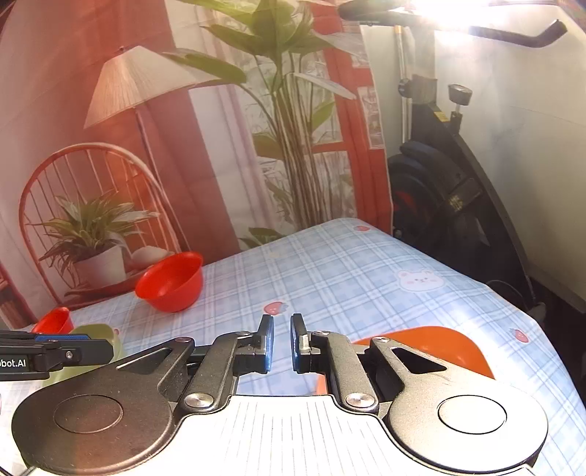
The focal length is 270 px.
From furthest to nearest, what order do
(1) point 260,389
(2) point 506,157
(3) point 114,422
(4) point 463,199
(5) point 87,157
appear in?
(2) point 506,157, (4) point 463,199, (5) point 87,157, (1) point 260,389, (3) point 114,422

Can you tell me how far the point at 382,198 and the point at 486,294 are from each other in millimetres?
405

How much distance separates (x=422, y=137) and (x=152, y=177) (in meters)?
0.653

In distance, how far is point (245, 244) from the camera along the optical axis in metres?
0.648

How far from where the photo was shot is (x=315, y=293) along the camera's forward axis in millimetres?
363

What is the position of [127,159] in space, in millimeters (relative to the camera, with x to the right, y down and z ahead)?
(-317, -198, 479)

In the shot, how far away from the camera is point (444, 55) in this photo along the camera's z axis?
0.599m

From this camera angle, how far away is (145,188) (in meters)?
0.521

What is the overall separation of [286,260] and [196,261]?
147 mm

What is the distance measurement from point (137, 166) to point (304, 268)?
0.398 metres

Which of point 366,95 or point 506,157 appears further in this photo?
point 506,157

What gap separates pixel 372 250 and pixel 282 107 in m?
0.342

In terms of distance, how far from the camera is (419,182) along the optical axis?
0.654 meters

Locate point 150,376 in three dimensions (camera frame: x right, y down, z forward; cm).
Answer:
(-3.5, 3.3, 6.3)

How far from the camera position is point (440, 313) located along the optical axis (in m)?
0.272

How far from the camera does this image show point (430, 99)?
1.677 feet

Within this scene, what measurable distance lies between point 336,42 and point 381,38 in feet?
0.622

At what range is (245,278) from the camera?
43.7cm

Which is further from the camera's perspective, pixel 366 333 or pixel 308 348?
pixel 366 333

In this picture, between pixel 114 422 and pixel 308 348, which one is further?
pixel 308 348

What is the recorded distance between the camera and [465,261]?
22.17 inches

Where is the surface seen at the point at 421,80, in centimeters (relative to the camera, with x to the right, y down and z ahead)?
(33.9, -42.1, 49.6)

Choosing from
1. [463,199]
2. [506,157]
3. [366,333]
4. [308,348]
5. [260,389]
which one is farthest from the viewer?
[506,157]
